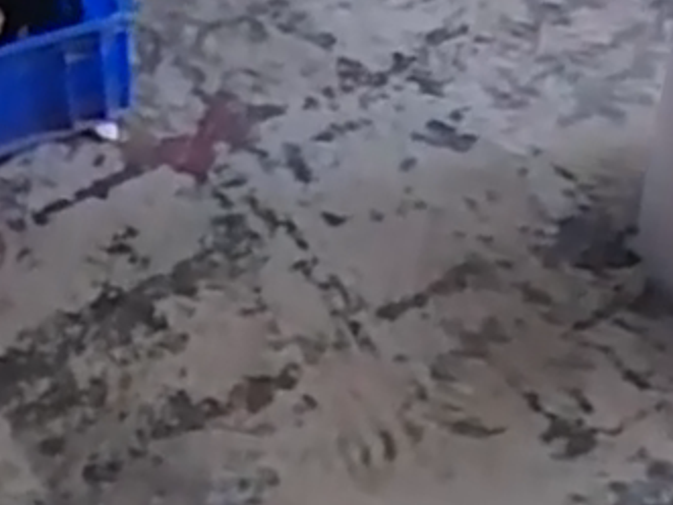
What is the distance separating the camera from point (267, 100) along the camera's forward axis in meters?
1.639

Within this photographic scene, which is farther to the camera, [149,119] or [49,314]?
[149,119]

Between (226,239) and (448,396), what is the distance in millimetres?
313

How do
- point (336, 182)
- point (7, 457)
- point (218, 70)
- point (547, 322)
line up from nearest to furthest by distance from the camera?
point (7, 457)
point (547, 322)
point (336, 182)
point (218, 70)

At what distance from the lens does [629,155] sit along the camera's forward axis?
4.968 ft

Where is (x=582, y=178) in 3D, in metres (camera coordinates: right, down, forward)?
(0.271, -0.082, 1.513)

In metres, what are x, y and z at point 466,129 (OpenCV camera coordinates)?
(0.153, -0.144, 1.601)

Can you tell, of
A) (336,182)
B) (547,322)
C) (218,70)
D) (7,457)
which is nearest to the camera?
(7,457)

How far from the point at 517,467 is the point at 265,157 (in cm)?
49.5

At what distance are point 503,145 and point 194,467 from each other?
0.558 meters

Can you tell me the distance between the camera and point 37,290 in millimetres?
1416

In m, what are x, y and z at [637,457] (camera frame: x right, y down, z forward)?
(0.272, 0.184, 1.254)

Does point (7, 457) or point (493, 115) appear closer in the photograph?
point (7, 457)

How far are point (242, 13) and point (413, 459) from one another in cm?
73.9

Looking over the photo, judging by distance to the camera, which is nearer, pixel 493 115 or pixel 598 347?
pixel 598 347

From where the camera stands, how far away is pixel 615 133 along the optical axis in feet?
5.256

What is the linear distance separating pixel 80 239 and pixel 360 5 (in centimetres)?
55.0

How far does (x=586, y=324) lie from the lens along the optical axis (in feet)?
4.501

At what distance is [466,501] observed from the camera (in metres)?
1.223

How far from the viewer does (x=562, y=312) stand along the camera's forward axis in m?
1.386

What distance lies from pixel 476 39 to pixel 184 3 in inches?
15.87

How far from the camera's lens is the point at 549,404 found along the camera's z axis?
4.277 feet

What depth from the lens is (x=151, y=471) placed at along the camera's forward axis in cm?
123.8
